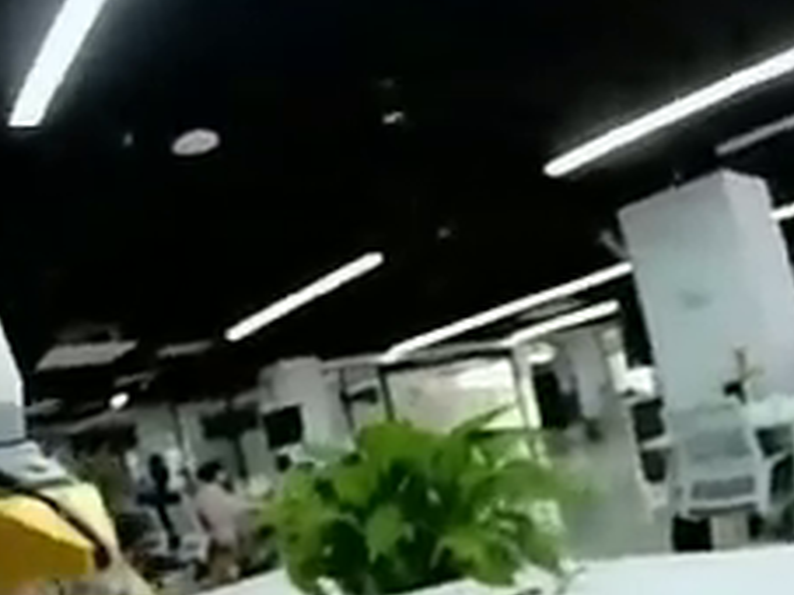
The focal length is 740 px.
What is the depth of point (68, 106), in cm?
289.8
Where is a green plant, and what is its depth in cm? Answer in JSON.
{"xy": [421, 509], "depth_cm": 80.6}
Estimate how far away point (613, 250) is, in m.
5.836
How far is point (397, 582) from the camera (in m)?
0.813
